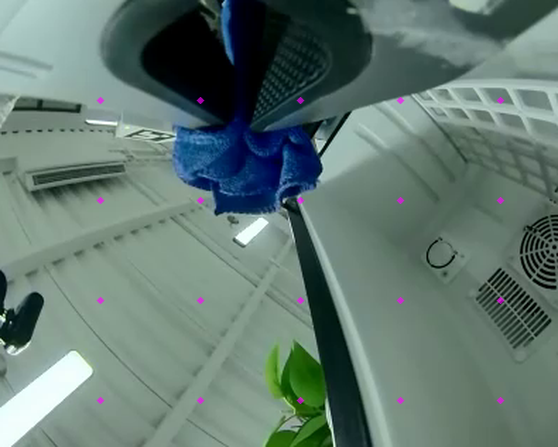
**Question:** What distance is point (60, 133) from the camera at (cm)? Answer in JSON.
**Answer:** {"value_cm": 244}

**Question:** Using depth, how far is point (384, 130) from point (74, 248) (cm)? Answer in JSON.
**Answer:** {"value_cm": 246}

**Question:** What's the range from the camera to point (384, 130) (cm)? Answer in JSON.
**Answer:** {"value_cm": 26}

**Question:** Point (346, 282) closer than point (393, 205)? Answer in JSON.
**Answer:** {"value": true}

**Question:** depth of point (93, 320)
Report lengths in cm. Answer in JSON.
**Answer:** {"value_cm": 122}

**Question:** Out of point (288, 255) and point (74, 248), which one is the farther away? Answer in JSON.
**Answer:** {"value": "point (288, 255)"}

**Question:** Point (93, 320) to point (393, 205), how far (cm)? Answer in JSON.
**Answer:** {"value_cm": 202}

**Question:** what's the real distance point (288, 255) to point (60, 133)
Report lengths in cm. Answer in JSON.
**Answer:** {"value_cm": 473}

